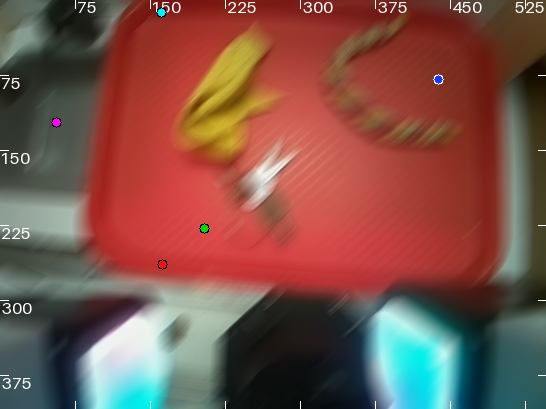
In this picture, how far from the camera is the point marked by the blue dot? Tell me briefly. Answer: 0.280 m.
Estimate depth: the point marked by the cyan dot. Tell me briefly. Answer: 0.287 m from the camera.
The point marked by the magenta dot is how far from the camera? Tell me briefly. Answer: Its depth is about 0.290 m.
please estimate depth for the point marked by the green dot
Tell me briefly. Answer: The camera is 0.267 m from the point marked by the green dot.
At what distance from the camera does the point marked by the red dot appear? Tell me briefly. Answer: 0.258 m, roughly.
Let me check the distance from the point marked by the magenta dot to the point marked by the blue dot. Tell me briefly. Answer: Around 0.407 m.
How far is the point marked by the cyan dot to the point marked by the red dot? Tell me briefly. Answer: Just about 0.264 m.
